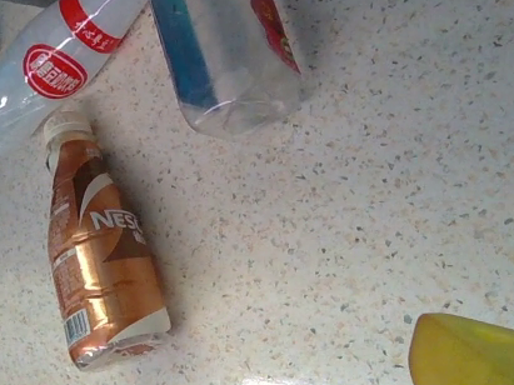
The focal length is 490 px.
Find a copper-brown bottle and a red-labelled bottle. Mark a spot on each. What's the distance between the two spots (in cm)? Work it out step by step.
Copper-brown bottle: pixel (100, 260), depth ~ 26.9 cm
Red-labelled bottle: pixel (44, 73), depth ~ 32.1 cm
Offset across the image ~ 12.1 cm
Depth offset = 32.1 - 26.9 = 5.2 cm
Distance = sqrt(offset across the image**2 + depth offset**2) = sqrt(12.1**2 + 5.2**2) = 13.2 cm
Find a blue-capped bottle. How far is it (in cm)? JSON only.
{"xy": [219, 16], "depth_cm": 21.8}
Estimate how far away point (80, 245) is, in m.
0.274
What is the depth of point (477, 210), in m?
0.199
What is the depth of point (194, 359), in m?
0.287
